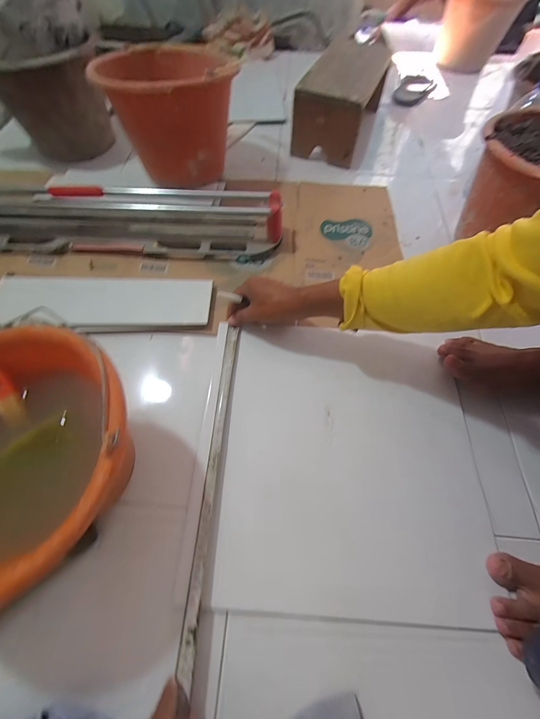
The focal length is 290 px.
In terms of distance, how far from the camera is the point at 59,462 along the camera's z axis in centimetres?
34.0

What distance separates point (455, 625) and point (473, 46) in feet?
5.319

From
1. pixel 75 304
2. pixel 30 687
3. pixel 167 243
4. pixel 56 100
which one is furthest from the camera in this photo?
pixel 56 100

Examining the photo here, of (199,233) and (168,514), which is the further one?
(199,233)

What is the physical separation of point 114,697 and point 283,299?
0.507m

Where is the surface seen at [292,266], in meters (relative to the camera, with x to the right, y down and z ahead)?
(0.047, -0.193, 0.598)

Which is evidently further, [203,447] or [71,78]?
[71,78]

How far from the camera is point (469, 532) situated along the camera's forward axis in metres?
0.390

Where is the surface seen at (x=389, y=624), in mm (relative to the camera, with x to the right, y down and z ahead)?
(138, 308, 336)

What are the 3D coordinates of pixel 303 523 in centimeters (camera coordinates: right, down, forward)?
(4.9, 23.8, 42.0)

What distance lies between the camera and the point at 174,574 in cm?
36.2

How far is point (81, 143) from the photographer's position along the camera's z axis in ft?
2.555

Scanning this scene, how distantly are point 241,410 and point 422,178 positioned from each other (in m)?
0.803

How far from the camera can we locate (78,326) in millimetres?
499

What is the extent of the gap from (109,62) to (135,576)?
0.992 m

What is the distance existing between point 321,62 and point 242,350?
783 mm

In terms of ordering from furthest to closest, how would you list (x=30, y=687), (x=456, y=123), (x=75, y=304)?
(x=456, y=123) → (x=75, y=304) → (x=30, y=687)

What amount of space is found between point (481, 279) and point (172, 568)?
495mm

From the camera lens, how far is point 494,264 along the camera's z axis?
0.973 feet

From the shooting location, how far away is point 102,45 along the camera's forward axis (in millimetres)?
1165

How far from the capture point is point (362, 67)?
0.707 metres

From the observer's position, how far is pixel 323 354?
1.675ft

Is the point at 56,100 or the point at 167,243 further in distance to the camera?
the point at 56,100
